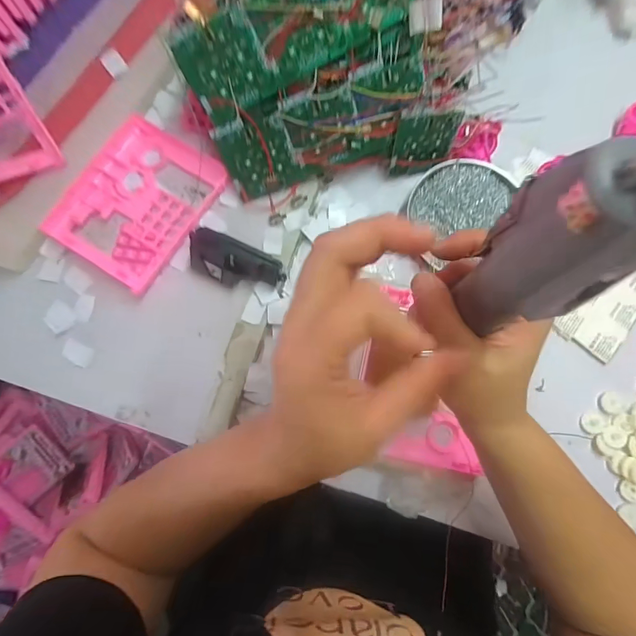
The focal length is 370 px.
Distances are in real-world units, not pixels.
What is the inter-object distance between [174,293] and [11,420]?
76.8cm

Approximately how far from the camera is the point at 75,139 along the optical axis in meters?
0.421

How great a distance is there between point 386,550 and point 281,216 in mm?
376

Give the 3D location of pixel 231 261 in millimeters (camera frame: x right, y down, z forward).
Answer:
(-85, -56, 384)

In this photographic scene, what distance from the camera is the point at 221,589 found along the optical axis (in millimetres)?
316

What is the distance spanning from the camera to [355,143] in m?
0.399

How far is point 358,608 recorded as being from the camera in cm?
25.9

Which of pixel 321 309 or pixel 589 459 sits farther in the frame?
pixel 589 459

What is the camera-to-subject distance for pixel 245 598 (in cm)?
32.6

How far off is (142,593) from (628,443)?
490 millimetres

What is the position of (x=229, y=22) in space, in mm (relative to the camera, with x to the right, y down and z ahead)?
(-74, -251, 338)

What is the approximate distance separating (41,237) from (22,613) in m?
0.346

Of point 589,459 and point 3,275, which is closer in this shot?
point 589,459

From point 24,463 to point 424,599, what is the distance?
81.1 centimetres

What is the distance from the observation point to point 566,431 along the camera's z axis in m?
0.385

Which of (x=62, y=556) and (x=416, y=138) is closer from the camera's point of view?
(x=62, y=556)

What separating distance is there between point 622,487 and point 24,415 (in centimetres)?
111.2

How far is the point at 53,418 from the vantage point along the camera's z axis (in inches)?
32.88

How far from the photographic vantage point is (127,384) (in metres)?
0.396

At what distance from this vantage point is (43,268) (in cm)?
42.3

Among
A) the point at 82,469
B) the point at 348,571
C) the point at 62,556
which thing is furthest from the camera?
the point at 82,469

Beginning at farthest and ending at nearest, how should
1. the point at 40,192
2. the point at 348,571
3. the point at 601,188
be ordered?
1. the point at 40,192
2. the point at 348,571
3. the point at 601,188

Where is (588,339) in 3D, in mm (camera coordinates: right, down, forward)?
(299, 24, 395)
